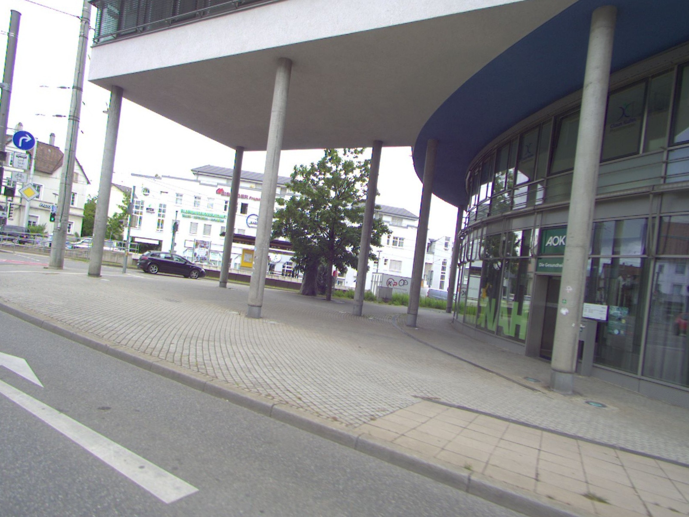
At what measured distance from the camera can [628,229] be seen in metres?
10.4

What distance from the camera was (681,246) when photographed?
30.2ft

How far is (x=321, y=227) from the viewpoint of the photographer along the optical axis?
23618 mm

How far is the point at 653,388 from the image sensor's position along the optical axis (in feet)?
28.8

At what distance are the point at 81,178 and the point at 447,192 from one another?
5382 cm

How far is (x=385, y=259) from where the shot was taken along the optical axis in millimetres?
61296

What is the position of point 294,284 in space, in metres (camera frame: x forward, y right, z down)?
(38.92, -4.63, 2.31)

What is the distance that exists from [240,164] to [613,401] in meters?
18.1

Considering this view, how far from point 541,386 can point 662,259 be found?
3629 millimetres

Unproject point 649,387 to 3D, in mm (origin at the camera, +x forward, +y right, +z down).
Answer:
(8836, 6137, 2513)

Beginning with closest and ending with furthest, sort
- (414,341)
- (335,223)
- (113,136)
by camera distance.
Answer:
(414,341), (113,136), (335,223)

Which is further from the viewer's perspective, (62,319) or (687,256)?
(687,256)

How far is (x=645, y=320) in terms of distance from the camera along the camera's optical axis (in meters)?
9.08

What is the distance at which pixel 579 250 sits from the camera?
8148 millimetres

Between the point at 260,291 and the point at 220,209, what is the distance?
147ft

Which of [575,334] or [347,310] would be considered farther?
[347,310]

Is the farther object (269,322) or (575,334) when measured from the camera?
(269,322)

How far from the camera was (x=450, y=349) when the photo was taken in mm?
11815

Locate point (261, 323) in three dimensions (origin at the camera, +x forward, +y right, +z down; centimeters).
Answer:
(1079, -214, 162)

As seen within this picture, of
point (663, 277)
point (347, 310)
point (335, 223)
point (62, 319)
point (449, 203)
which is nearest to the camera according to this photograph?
point (62, 319)

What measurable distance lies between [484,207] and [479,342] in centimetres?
494

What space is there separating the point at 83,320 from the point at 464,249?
15.1 meters

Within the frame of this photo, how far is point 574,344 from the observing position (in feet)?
26.5
